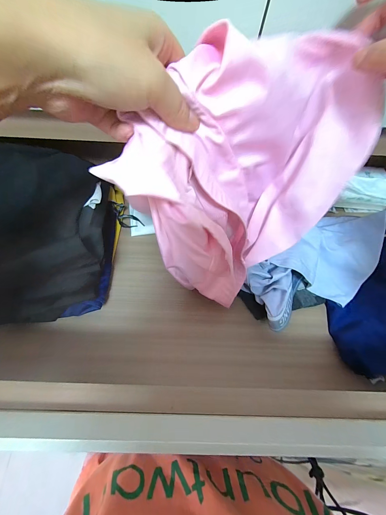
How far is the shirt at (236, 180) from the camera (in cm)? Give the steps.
Endpoints: (158, 245), (364, 38)
Real size ≈ 30.6 cm
Apparent size = √((364 − 158)² + (245 − 38)²) = 292 px
Focal length ≈ 220 px
Depth = focal length × real size / apparent size = 220 × 30.6 / 292 = 23.1 cm
